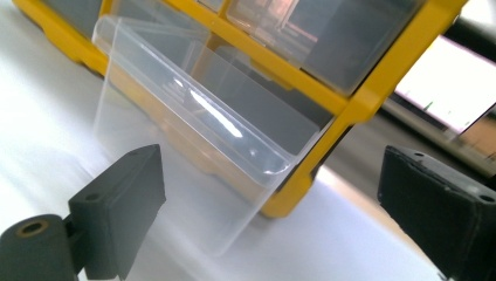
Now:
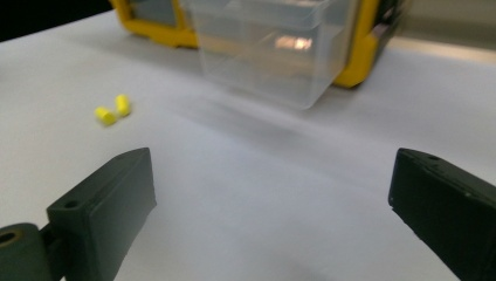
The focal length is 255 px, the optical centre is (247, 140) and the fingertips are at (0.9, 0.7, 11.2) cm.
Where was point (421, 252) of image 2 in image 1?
out of view
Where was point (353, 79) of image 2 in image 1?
[276, 211]
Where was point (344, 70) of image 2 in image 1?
[272, 199]
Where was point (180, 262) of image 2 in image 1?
out of view
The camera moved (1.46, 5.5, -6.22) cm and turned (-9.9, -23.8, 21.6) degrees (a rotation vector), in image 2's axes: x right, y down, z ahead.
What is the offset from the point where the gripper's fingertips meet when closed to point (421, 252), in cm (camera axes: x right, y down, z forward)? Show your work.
Same point in image 1: out of view, so can't triangulate
Depth ≈ 13.7 cm
Right of the camera ≈ 9.5 cm
Down from the camera ≈ 6.1 cm
From the fingertips = (right, down, depth) − fingertips = (9.5, 6.1, 13.7) − (0.9, 0.7, 11.2) = (8.6, 5.4, 2.5) cm
Would the fingertips close on that exact spot? no
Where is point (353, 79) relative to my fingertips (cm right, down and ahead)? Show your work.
Same point in image 1: (276, 211)
Lens distortion: small
Without the rotation = (276, 211) rotated by (9.9, 23.8, -21.6) degrees = (411, 134)
Disparity in x = 411 − 353 = 58 px
Pixels from centre = 411 − 247 = 164 px
Depth = (focal length × move right − pixels from centre × move ahead) ÷ disparity = (255 × 1.46 − 164 × (-6.22)) ÷ 58 = (372.3 − (-1020.08)) ÷ 58 = 1392.38 ÷ 58 = 24.0 cm
Right of the camera = (x − centre x) × depth ÷ focal length = (353 − 247) × 24.0 ÷ 255 = 10.0 cm
Down from the camera = (y − centre y) × depth ÷ focal length = (79 − 140) × 24.0 ÷ 255 = -5.7 cm
From the fingertips = (right, down, depth) − fingertips = (10.0, -5.7, 24.0) − (0.9, 0.7, 11.2) = (9.1, -6.4, 12.8) cm
Would the fingertips close on that exact spot? no
